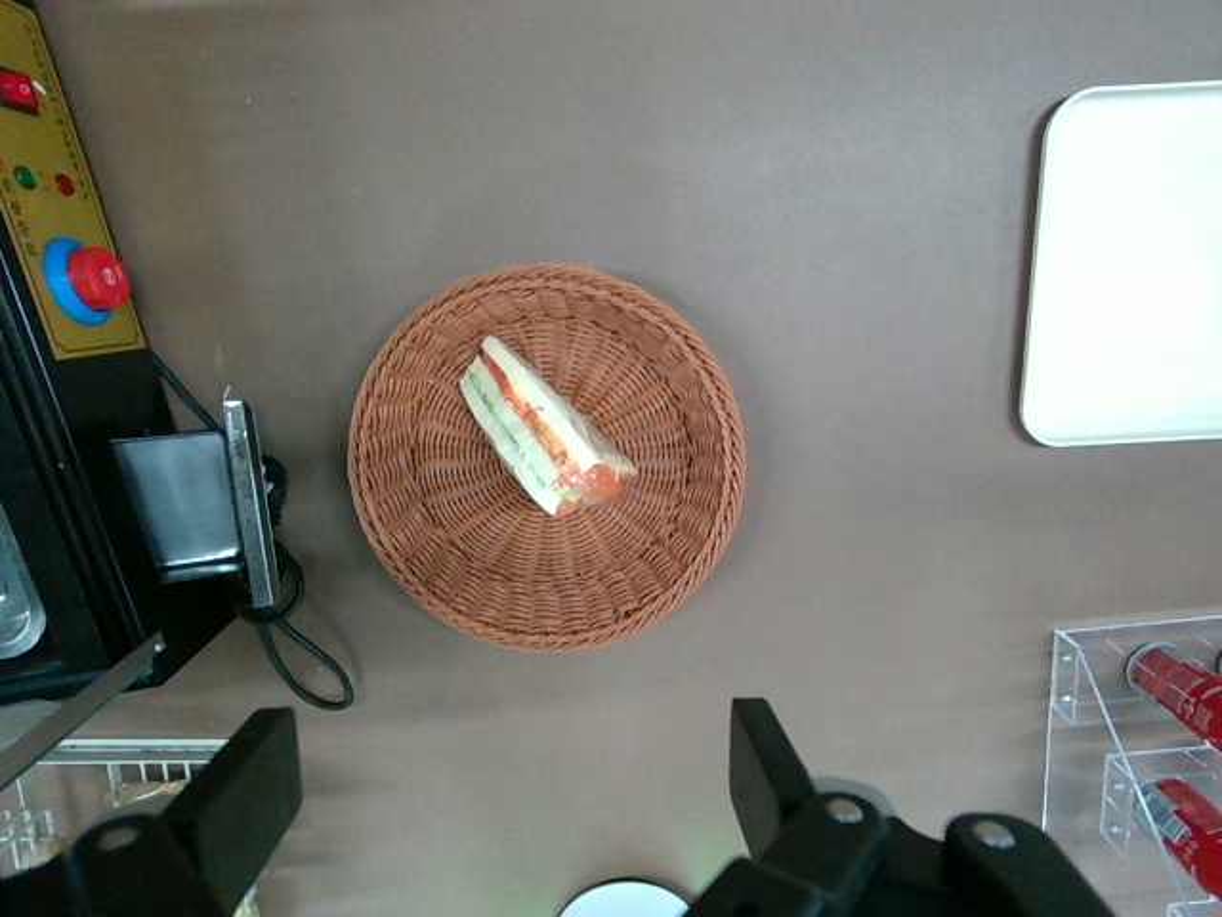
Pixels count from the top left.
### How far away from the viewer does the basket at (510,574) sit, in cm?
It's roughly 60.8cm from the lens.

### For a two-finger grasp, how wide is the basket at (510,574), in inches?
Around 11.4in, I'd say.

